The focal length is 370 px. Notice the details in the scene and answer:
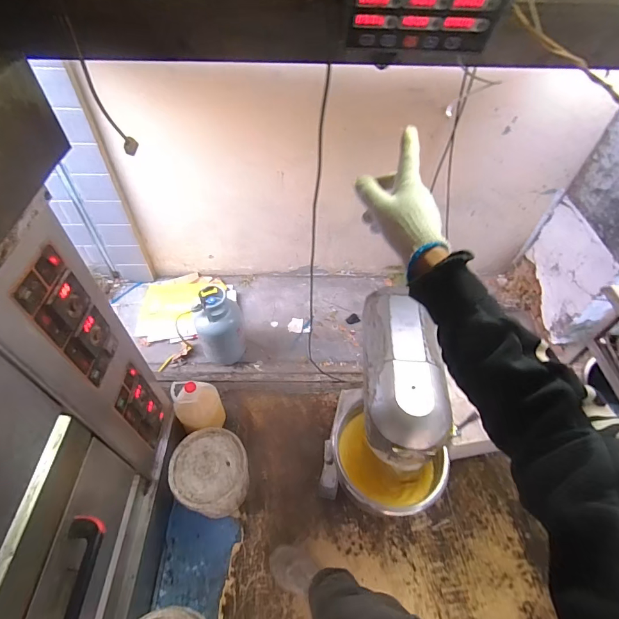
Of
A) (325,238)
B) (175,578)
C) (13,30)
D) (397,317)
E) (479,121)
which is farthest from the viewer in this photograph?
(325,238)

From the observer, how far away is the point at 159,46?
1.979 feet

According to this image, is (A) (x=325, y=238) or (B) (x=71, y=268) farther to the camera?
(A) (x=325, y=238)

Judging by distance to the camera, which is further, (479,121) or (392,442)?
(479,121)

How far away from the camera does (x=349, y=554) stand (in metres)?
1.25

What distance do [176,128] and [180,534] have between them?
2.09m

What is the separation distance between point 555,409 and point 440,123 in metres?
2.09

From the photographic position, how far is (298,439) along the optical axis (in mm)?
1518

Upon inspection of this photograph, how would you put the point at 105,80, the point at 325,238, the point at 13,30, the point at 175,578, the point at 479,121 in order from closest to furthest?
the point at 13,30
the point at 175,578
the point at 105,80
the point at 479,121
the point at 325,238

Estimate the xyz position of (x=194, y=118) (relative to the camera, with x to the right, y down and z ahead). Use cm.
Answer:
(-68.4, -113.5, 214.0)

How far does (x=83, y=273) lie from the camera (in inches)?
32.32

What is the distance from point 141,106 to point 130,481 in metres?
1.91

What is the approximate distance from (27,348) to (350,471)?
94.7cm

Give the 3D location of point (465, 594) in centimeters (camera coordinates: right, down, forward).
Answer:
(49.8, 90.5, 120.4)

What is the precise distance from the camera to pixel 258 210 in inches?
105.16

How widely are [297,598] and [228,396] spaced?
2.412 ft

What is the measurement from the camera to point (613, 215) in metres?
2.12

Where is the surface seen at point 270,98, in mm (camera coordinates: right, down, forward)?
(-227, -1227, 2090)

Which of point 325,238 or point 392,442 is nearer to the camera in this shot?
point 392,442

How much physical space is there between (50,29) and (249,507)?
4.608ft

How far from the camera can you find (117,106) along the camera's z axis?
193.4 centimetres

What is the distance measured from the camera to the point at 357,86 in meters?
2.06

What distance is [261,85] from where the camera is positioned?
6.642 feet
